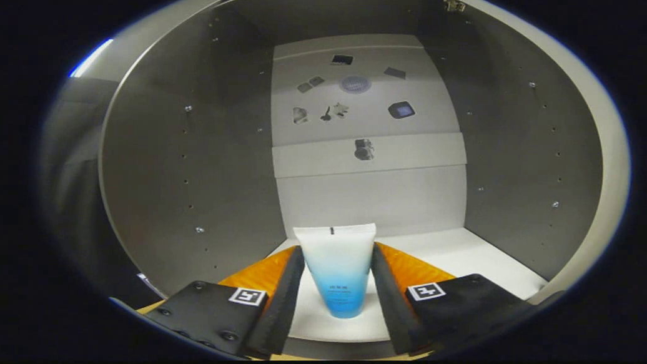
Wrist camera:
depth order the point at [433, 304] vs the point at [433, 65] - farther ... The point at [433, 65]
the point at [213, 278] range from camera ... 222 millimeters
the point at [470, 248] camera distance ... 295 millimeters
